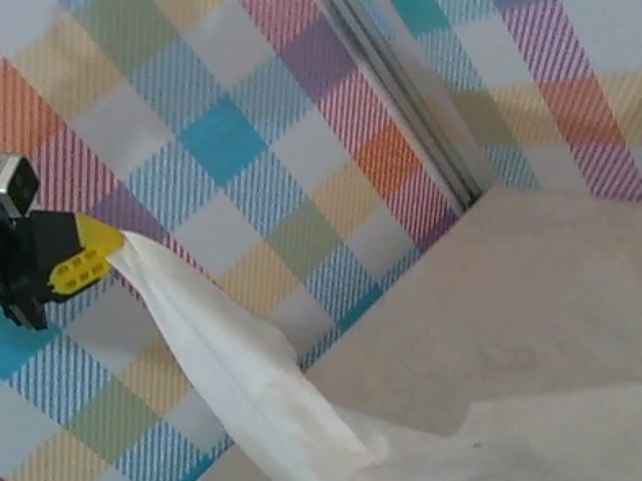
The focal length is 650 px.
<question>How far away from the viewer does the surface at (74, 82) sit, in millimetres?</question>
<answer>Roughly 776 millimetres</answer>
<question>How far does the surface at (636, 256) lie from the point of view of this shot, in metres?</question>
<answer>Roughly 0.638 metres</answer>
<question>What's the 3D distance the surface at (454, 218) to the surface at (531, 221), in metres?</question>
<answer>Roughly 0.217 metres</answer>
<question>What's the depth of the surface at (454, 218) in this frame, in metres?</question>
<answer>Roughly 1.019 metres</answer>
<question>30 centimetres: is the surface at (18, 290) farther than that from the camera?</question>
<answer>Yes</answer>
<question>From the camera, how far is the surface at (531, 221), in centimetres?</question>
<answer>Roughly 80.9 centimetres</answer>
